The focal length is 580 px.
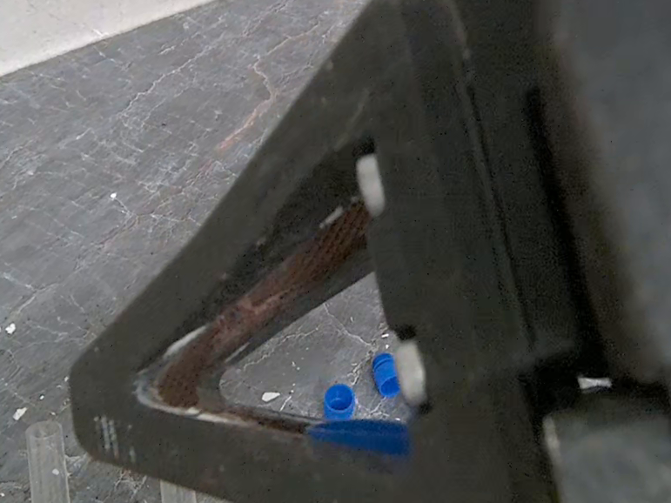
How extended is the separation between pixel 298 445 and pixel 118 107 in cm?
43.7

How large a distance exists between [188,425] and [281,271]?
27mm

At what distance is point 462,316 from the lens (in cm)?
6.2

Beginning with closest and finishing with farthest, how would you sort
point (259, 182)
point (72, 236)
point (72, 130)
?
point (259, 182)
point (72, 236)
point (72, 130)

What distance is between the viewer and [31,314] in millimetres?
333

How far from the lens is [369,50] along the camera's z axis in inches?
2.97

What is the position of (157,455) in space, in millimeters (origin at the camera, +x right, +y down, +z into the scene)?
(-27, 30, 90)

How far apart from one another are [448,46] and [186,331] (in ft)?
0.18

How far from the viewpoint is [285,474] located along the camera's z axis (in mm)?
75

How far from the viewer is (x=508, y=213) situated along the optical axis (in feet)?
0.20

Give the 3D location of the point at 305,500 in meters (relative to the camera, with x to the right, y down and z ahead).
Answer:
(-0.004, 0.030, 0.073)

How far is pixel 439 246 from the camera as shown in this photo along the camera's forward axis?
0.214 feet

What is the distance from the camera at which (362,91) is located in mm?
76

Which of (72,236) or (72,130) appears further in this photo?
(72,130)

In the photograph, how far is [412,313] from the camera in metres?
0.07

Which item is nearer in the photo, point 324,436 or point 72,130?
point 324,436

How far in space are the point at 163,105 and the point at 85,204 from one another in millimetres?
112

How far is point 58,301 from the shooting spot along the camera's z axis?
1.117ft

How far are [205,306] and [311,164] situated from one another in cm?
2.8

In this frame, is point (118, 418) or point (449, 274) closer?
point (449, 274)

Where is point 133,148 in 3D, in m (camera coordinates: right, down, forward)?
(-0.142, -0.066, 0.434)

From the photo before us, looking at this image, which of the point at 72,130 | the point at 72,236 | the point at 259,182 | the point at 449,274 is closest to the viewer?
the point at 449,274

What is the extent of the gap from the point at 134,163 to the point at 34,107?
0.321 feet
